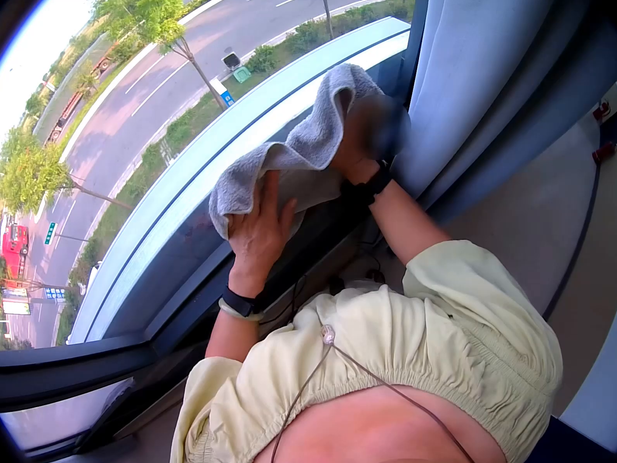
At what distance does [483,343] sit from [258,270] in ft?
0.96

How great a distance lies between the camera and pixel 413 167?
32.6cm

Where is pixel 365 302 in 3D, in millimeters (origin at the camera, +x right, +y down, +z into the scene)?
(58, 72, 232)

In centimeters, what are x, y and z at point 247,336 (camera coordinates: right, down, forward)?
(-9.7, 16.3, 34.0)

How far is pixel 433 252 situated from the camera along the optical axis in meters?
0.28

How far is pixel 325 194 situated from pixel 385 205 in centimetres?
10.9

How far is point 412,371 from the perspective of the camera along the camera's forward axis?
0.15 meters

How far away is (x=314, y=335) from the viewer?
250 mm

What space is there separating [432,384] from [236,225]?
0.29 meters

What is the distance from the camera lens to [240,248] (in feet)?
1.09

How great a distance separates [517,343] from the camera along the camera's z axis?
112 millimetres

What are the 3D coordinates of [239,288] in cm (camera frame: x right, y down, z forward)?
(-10.2, 8.3, 33.7)

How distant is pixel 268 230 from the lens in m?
0.32

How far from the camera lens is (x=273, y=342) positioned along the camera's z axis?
9.10 inches

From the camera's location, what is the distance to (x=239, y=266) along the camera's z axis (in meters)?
0.34
